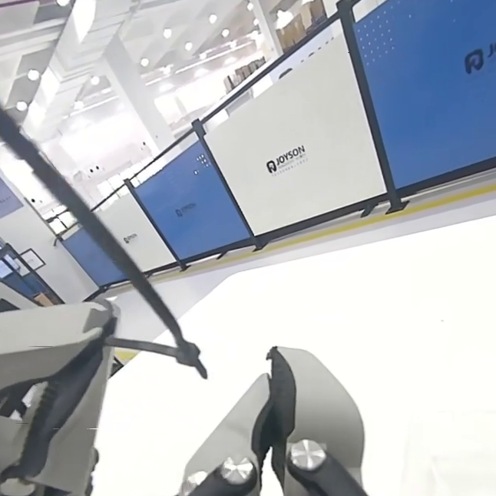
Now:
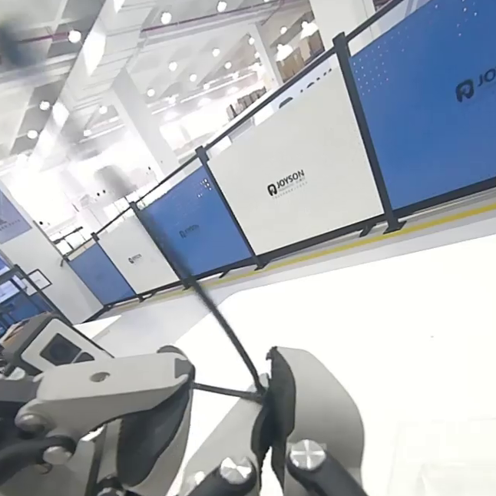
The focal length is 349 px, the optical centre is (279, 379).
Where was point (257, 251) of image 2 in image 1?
[256, 231]
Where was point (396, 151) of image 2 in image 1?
[401, 126]
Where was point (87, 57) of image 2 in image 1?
[77, 23]
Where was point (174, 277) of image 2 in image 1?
[171, 258]
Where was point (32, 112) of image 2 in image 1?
[21, 82]
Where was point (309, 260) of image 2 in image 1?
[308, 241]
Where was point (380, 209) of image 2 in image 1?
[383, 188]
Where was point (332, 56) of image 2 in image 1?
[335, 22]
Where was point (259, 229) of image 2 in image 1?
[258, 209]
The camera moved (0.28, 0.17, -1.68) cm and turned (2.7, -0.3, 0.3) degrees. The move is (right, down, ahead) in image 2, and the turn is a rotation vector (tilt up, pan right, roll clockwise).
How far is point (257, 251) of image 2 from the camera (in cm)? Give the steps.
In image 1: (256, 231)
Lens distortion: small
Without the rotation = (256, 231) rotated by (-2.7, 0.3, -0.3) degrees = (258, 250)
Shift in x = 258 - 257 = 1 px, too small to triangulate
Depth by eye ~ 303.4 cm
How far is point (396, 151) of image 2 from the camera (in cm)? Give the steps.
In image 1: (401, 126)
Lens distortion: small
Without the rotation = (401, 126) rotated by (-2.7, 0.3, -0.3) degrees = (398, 149)
Shift in x = 398 - 396 = 2 px, too small to triangulate
Depth by eye ~ 205.7 cm
